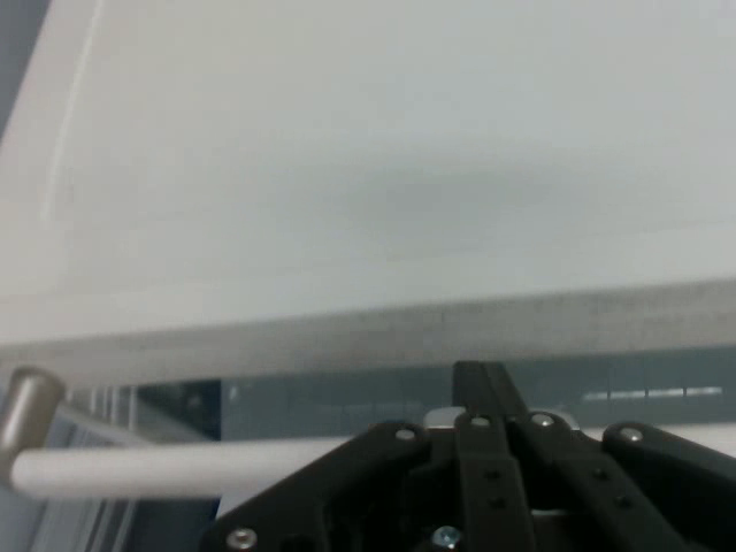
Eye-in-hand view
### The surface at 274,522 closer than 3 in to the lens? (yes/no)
No

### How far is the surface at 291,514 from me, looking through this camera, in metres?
About 0.104 m

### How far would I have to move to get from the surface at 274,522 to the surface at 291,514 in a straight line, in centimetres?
About 0.3 cm

